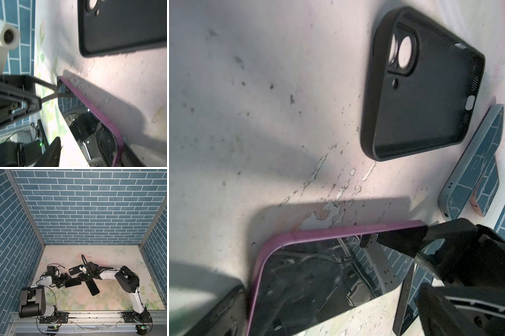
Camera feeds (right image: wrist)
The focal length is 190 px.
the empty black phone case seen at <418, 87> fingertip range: 13.6 cm
